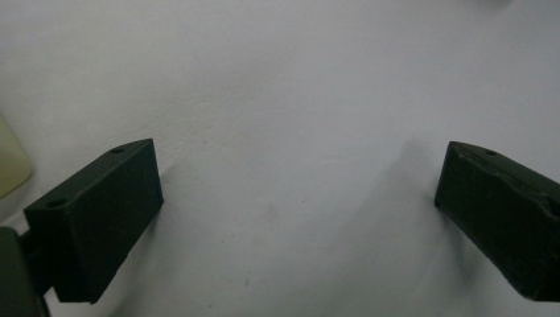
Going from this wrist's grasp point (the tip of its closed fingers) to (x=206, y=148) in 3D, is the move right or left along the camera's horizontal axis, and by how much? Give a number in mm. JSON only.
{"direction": "left", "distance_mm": 31}

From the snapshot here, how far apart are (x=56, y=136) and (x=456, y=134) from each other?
0.150 metres

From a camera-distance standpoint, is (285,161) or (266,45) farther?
(266,45)

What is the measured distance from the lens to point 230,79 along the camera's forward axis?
0.383ft

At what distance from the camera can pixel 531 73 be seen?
0.406 feet

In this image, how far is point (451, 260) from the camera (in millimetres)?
90

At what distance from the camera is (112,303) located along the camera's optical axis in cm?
8.3

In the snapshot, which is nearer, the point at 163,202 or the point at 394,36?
the point at 163,202

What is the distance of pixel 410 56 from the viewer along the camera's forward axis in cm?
12.5

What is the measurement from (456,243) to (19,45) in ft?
0.611

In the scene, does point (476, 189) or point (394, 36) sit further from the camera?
point (394, 36)

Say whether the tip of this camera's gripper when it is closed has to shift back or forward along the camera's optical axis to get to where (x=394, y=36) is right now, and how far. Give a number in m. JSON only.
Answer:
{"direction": "forward", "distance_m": 0.022}

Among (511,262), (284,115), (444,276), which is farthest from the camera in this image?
(284,115)

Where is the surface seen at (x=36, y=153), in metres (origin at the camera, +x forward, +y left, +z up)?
(0.101, 0.087, 0.002)

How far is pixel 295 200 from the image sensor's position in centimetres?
9.7

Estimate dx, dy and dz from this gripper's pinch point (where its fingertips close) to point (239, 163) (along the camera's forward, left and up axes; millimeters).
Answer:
(-6, 19, -6)

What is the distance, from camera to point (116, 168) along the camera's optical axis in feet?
0.220

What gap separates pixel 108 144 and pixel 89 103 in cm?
2.1

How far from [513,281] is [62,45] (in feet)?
0.570

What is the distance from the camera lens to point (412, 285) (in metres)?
0.087

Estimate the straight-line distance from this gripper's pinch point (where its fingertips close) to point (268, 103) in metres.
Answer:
0.020

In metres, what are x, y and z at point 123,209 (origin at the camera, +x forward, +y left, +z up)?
(0.069, 0.038, -0.012)

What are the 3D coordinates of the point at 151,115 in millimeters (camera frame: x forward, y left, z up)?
(109, 49, 16)

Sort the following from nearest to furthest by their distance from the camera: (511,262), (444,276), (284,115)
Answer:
(511,262) < (444,276) < (284,115)

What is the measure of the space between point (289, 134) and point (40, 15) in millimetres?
126

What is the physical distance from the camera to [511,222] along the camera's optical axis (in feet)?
0.206

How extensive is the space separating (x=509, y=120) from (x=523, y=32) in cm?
5.4
